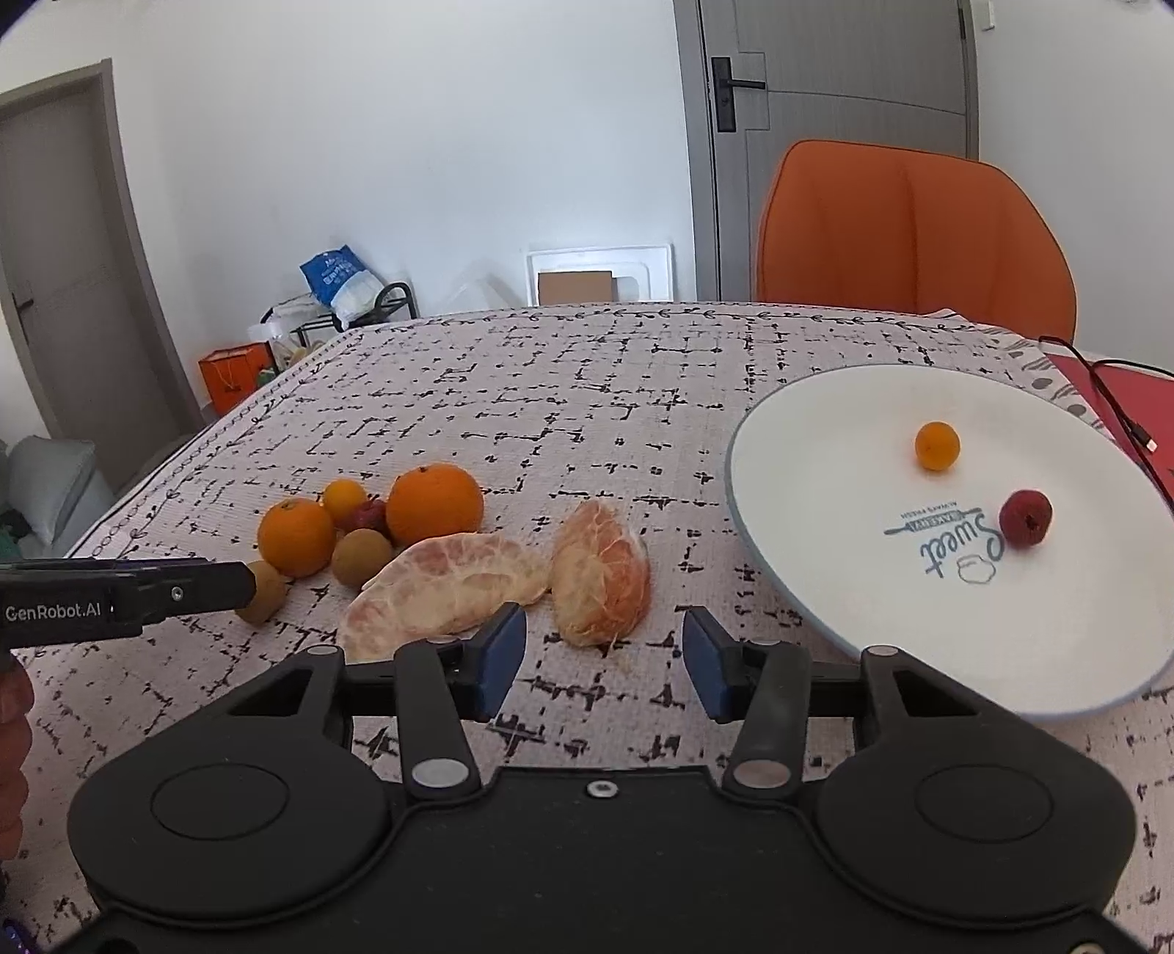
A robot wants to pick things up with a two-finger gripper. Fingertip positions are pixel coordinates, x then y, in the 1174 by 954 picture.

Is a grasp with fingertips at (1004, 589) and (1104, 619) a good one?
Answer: No

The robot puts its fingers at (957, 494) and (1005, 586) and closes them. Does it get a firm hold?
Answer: No

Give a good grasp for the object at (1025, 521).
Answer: [[993, 491], [1050, 578]]

